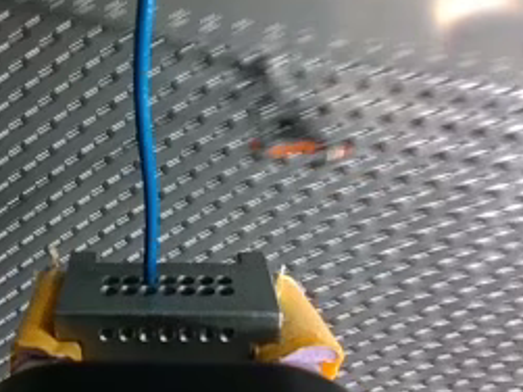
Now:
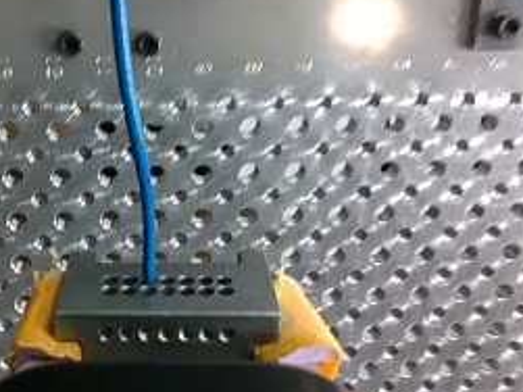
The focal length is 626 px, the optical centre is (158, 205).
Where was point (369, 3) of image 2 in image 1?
out of view
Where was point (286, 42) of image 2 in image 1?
out of view
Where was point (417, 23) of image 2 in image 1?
out of view
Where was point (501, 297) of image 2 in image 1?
out of view
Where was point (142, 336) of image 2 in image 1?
moved
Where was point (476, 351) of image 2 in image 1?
out of view
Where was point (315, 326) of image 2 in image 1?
on the gripper
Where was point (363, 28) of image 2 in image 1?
out of view
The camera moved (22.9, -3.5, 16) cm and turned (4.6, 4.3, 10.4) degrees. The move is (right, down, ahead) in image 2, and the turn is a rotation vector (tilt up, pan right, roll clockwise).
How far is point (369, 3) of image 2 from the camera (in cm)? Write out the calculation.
In image 1: out of view, so can't triangulate
Depth by eye ≈ 24.7 cm
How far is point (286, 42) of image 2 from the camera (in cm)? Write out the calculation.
In image 1: out of view, so can't triangulate
Depth by eye ≈ 25.0 cm
